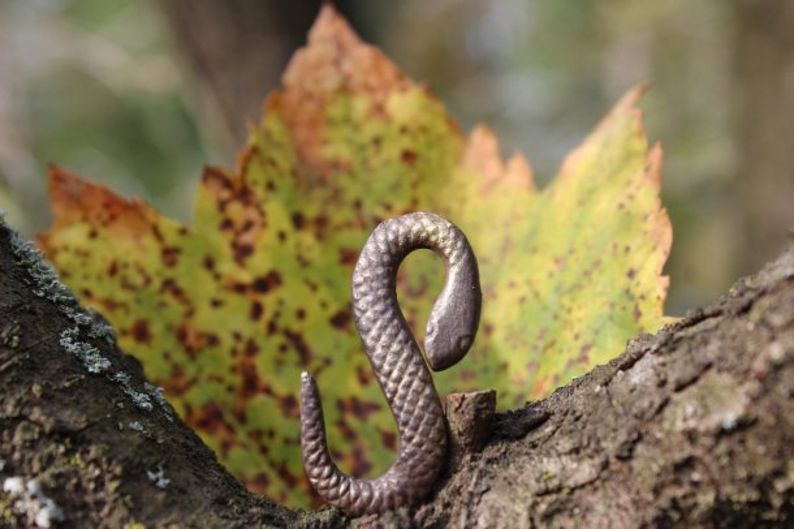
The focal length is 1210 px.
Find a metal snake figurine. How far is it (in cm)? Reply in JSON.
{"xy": [400, 364], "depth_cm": 16.2}
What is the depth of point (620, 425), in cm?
14.4
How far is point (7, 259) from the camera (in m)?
0.164
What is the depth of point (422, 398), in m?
0.160
